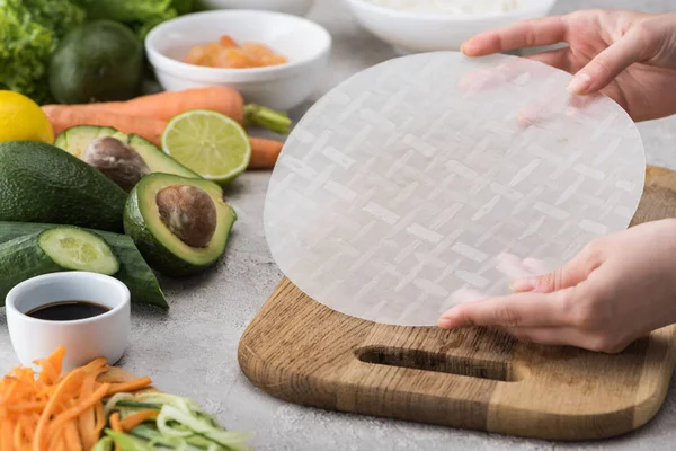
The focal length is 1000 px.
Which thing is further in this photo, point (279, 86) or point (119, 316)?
point (279, 86)

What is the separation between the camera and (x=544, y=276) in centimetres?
146

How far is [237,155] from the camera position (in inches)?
88.4

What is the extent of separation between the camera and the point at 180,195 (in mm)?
1787

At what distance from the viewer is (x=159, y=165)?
2.05 meters

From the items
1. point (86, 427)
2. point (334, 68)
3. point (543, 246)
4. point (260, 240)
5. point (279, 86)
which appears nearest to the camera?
point (86, 427)

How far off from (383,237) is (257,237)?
1.58 ft

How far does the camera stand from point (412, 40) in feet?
9.07

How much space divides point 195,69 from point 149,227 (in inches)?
33.8

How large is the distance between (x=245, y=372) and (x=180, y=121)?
2.93ft

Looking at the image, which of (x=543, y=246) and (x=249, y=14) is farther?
(x=249, y=14)

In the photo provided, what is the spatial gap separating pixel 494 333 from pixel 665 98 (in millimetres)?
755

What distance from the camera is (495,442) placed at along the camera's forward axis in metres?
1.36

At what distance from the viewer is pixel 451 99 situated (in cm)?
173

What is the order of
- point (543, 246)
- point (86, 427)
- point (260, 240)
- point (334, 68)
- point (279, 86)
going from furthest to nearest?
point (334, 68), point (279, 86), point (260, 240), point (543, 246), point (86, 427)

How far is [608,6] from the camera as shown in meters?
3.72

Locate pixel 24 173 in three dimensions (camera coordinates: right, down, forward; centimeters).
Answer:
(-56, -9, 178)

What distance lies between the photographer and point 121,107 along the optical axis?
2.52 meters

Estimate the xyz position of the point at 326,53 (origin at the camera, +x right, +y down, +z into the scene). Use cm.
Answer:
(-3, -45, 262)

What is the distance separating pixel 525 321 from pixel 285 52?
1553mm

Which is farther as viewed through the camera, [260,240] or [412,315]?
[260,240]

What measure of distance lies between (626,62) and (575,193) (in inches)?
11.9

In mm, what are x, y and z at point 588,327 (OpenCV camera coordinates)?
(355, 144, 1417)
